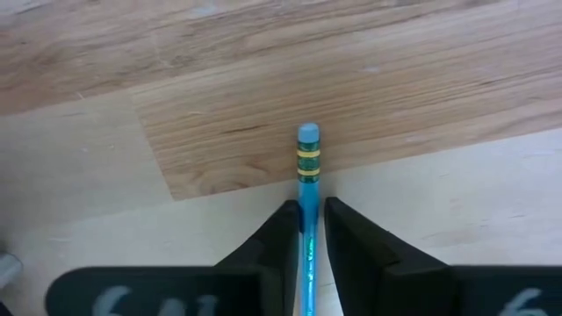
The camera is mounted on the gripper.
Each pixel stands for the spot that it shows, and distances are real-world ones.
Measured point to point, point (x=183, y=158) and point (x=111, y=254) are 5 cm apart.
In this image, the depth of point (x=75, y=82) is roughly 9 cm.
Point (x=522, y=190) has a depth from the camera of 9 cm.
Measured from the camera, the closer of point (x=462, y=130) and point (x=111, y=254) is point (x=462, y=130).
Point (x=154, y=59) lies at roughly 8 cm from the camera.
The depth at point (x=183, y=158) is 10 cm.
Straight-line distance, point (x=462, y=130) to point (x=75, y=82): 12 cm.
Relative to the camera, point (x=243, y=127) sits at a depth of 9 cm.
